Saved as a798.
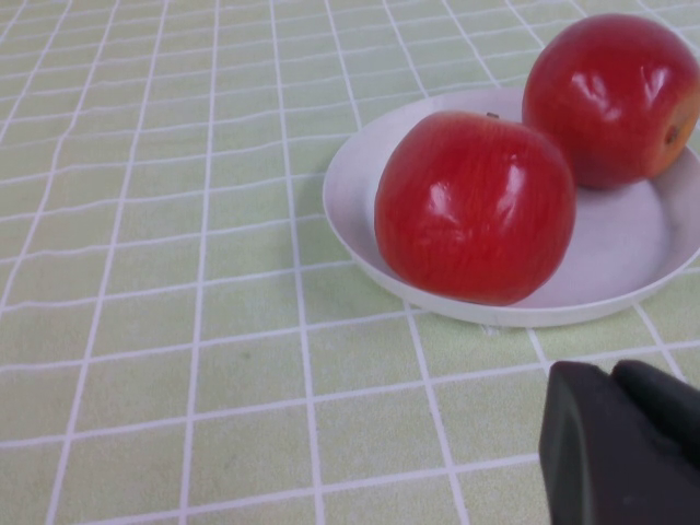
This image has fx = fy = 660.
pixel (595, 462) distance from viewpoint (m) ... 0.075
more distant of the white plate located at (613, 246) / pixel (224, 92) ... pixel (224, 92)
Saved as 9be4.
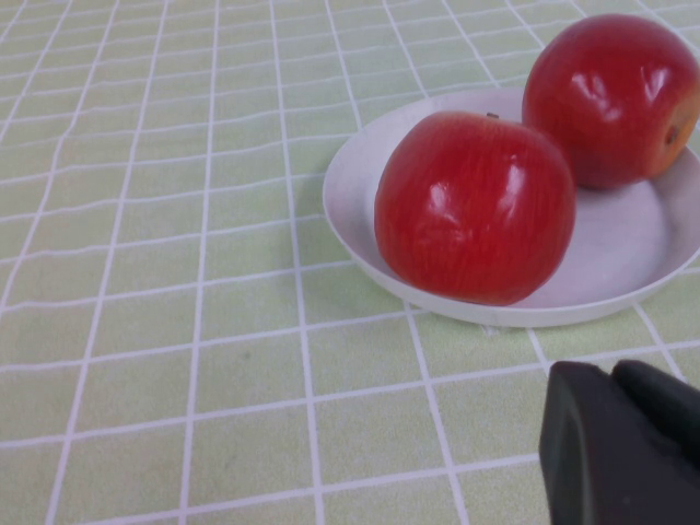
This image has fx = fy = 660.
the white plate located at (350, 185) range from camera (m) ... 0.348
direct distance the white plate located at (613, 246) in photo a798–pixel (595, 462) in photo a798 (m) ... 0.255
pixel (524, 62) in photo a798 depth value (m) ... 0.459
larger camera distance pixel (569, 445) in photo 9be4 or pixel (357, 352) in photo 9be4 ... pixel (357, 352) in photo 9be4
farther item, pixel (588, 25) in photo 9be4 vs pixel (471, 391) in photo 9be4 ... pixel (588, 25) in photo 9be4
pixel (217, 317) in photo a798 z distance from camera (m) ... 0.303
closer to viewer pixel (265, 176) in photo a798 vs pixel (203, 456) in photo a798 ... pixel (203, 456) in photo a798
